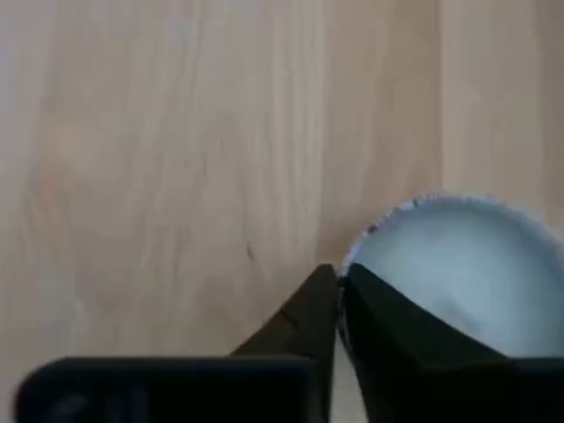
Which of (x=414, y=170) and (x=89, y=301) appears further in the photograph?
(x=414, y=170)

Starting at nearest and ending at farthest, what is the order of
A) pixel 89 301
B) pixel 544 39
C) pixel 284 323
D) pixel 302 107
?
pixel 284 323 → pixel 89 301 → pixel 302 107 → pixel 544 39

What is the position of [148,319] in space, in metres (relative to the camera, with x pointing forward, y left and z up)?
(0.120, 0.041, -0.033)

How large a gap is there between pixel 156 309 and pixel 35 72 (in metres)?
0.09

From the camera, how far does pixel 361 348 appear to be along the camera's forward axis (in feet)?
0.28

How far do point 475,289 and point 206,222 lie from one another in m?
0.09

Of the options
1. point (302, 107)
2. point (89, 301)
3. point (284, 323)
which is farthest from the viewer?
point (302, 107)

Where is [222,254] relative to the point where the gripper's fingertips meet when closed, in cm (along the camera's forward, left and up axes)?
(1.9, 3.6, 0.5)

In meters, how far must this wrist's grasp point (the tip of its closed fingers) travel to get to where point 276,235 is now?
0.03

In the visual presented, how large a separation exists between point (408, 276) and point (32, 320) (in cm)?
11.1

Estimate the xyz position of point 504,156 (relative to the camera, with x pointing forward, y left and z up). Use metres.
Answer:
(0.151, -0.091, 0.022)

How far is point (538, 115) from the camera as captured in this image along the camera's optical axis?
0.514 ft

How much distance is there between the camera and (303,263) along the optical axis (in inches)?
5.14

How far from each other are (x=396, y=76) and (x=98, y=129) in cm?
11.0

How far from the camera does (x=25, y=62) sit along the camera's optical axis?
12.6 cm

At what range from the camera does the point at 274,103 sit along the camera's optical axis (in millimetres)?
138

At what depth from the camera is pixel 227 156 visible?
0.13m

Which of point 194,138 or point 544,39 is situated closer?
point 194,138

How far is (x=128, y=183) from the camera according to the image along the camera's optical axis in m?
0.12

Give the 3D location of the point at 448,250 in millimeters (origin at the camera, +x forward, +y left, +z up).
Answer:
(108, -48, -11)

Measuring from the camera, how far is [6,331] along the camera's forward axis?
0.373 ft

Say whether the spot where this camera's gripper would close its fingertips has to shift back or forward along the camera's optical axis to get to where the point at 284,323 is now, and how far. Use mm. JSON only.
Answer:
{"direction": "back", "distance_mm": 39}

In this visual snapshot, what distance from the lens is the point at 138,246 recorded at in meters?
0.12

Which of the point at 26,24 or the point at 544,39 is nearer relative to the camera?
the point at 26,24

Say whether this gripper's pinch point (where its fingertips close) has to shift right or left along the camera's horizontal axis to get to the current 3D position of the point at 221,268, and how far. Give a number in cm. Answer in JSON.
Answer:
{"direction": "left", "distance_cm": 3.6}

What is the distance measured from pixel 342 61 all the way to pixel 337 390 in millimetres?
118

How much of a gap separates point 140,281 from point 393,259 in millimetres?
78
